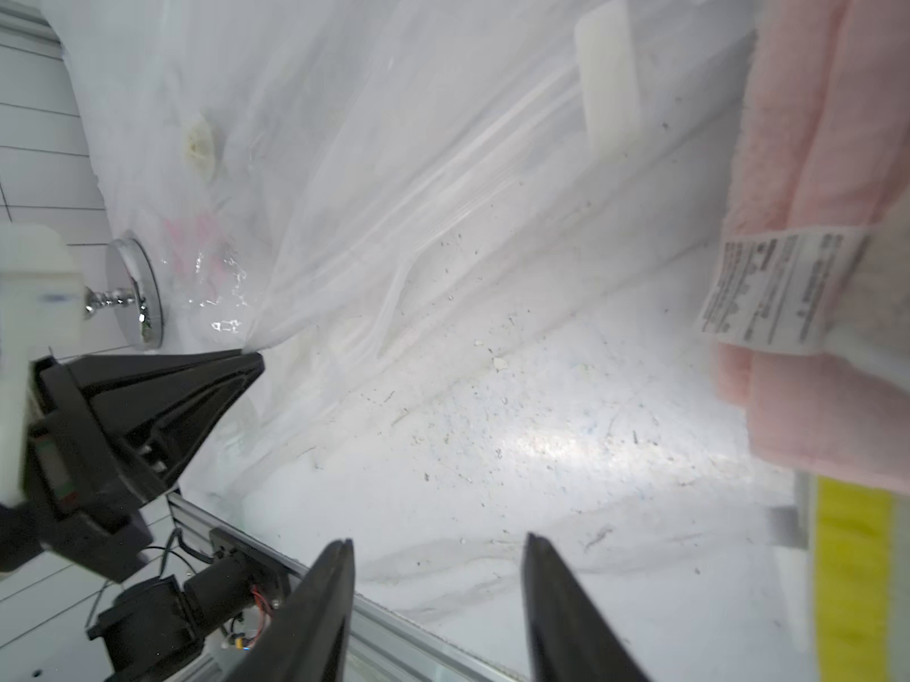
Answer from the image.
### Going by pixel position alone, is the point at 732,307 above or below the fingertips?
above

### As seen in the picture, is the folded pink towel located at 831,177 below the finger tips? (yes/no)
no

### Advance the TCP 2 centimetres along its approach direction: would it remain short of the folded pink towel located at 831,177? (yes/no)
yes

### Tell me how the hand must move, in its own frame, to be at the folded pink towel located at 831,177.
94 millimetres right, 80 millimetres up, 39 millimetres forward

